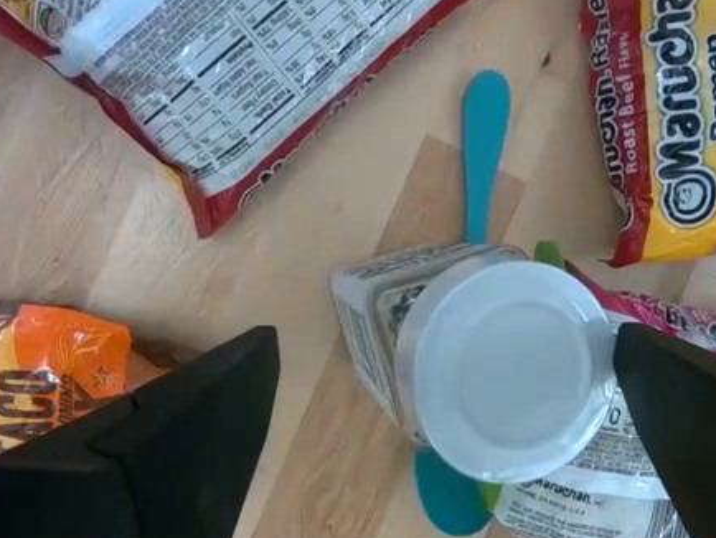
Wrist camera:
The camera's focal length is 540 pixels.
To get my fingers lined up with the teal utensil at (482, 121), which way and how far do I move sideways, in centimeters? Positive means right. 1.9
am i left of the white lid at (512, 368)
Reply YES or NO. YES
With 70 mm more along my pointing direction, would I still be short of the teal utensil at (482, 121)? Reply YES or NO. YES
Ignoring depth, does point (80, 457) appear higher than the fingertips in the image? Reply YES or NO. NO
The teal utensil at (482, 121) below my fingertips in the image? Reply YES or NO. NO
